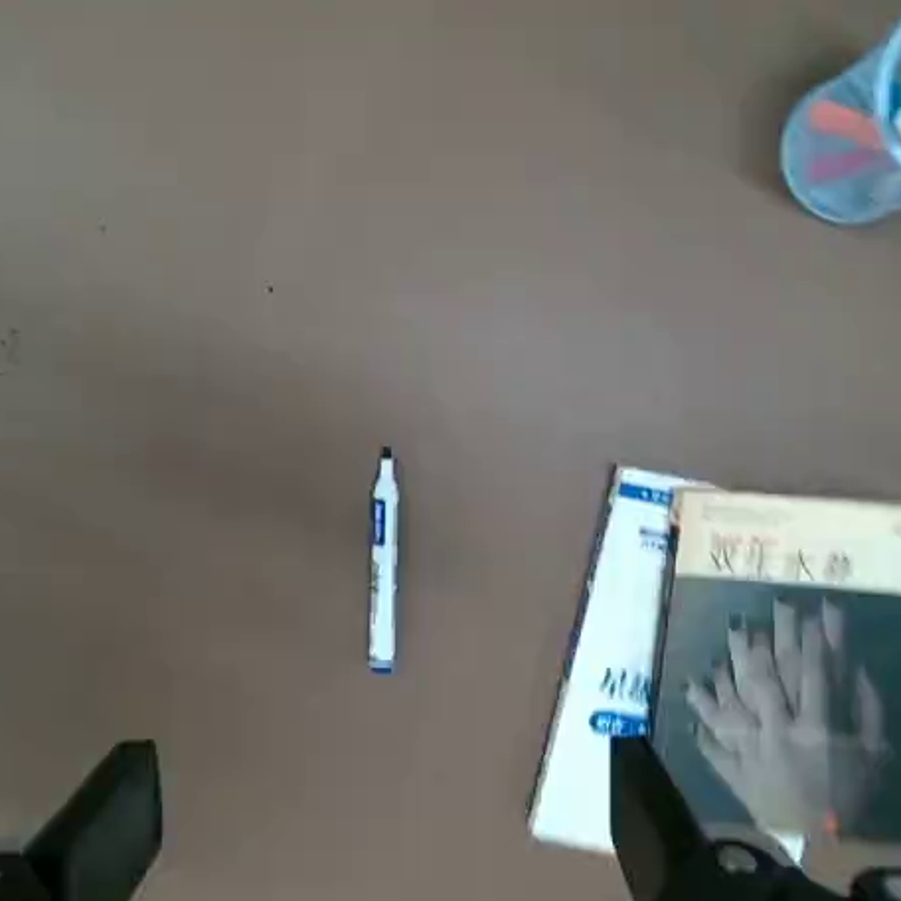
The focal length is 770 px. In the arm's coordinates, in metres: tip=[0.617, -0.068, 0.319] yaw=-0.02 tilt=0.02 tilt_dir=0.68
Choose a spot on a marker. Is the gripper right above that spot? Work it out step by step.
Marker: at (384, 504)
Spot straight below the gripper: (415, 509)
Error right in the image ~ -0.018 m
Error up in the image ~ 0.005 m
Image right, in the arm's axes = (cos(yaw), sin(yaw)) = (cos(-0.02), sin(-0.02)) = (1.000, -0.020)
Image up, in the arm's axes = (-sin(yaw), cos(yaw)) = (0.020, 1.000)
Move = error right * image right + error up * image up = -0.018 * (1.000, -0.020) + 0.005 * (0.020, 1.000) = (-0.018, 0.005) m
Goal = tip + move = (0.617, -0.068) + (-0.018, 0.005) = (0.599, -0.063) m
Distance to move = sqrt((-0.018)**2 + 0.005**2) = 0.019 m
Lined up (within 0.02 m)? 0.019 < 0.02, so yes
